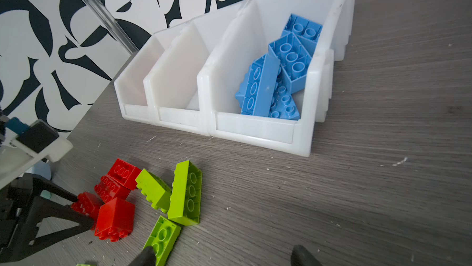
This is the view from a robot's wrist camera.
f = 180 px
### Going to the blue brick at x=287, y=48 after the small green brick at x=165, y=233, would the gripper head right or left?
right

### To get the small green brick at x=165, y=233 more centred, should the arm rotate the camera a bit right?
no

